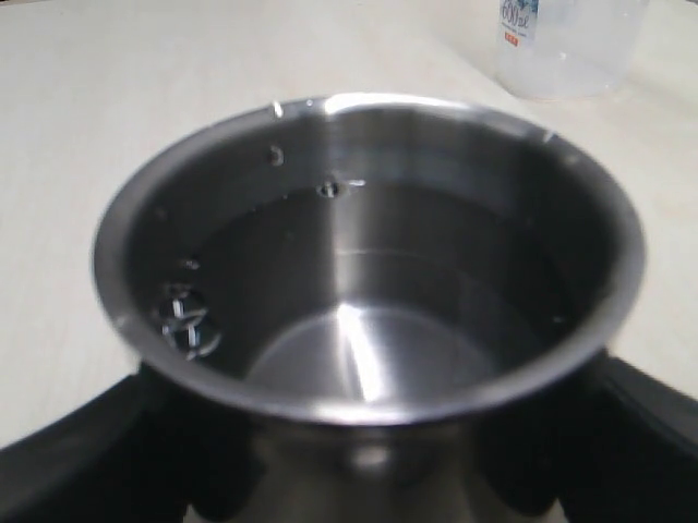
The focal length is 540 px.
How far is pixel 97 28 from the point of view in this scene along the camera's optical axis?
1.392 feet

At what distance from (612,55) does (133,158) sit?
254 mm

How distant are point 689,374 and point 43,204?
250 mm

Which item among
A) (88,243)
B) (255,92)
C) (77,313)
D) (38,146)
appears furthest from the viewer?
(255,92)

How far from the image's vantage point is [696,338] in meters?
0.17

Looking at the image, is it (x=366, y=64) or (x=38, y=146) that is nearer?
(x=38, y=146)

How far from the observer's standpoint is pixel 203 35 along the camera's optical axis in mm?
405

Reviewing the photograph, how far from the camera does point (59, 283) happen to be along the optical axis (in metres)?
0.20

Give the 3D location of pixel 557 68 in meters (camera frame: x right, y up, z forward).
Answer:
(0.113, 0.093, 0.292)

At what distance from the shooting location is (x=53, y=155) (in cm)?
26.9

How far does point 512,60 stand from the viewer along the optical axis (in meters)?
0.30

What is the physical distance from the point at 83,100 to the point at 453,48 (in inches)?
9.40

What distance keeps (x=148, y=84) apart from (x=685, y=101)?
31.1cm

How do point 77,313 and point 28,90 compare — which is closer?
point 77,313

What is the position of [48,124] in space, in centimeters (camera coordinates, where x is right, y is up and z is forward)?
(-16.3, 6.3, 29.5)

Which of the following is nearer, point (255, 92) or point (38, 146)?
point (38, 146)

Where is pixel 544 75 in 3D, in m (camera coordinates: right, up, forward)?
(0.108, 0.090, 0.298)

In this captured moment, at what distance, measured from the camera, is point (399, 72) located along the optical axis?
13.41 inches

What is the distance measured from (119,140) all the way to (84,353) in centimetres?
14.5

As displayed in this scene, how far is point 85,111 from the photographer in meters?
0.31

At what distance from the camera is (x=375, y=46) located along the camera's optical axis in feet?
1.24

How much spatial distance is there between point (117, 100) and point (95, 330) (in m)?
0.19

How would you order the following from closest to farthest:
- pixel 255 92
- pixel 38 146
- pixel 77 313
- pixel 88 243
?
pixel 77 313 → pixel 88 243 → pixel 38 146 → pixel 255 92
